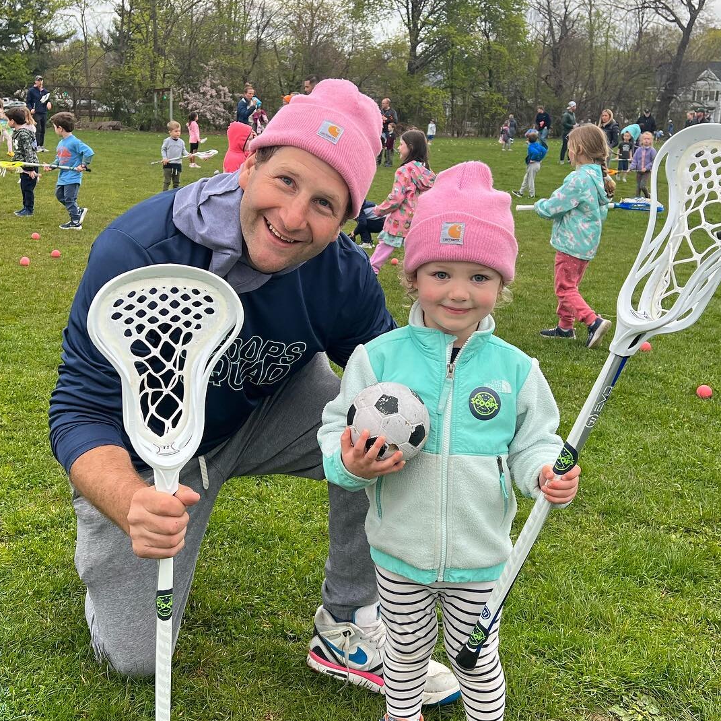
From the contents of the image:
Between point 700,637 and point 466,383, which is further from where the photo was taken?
point 700,637

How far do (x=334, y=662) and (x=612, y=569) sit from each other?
1.43 m

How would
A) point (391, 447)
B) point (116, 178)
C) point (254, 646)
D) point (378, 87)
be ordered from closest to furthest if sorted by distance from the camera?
point (391, 447) < point (254, 646) < point (116, 178) < point (378, 87)

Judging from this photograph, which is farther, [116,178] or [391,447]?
[116,178]

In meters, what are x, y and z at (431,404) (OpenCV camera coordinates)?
(0.20, 0.13, 2.23)

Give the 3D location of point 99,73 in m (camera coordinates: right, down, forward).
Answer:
(-15.24, -16.73, 44.12)

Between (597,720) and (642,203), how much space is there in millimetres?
2596

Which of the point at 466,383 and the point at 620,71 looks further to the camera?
the point at 620,71

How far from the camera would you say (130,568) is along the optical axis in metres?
2.59

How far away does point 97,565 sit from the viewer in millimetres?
2573

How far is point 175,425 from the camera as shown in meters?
2.47

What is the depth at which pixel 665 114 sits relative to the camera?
44503 millimetres

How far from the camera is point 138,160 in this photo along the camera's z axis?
22.1m

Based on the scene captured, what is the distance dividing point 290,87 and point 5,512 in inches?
1690

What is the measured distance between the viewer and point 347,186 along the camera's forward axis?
233 cm

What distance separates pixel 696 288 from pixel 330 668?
179 cm

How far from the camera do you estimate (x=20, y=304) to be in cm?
714

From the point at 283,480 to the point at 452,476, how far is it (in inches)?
85.2

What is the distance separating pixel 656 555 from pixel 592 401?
1862 millimetres

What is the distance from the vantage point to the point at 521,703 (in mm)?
2698

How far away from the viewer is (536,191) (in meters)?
19.7

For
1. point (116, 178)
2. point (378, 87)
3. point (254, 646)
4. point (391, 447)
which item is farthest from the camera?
point (378, 87)

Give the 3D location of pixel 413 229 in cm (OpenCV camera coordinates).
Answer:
(16, -39, 229)
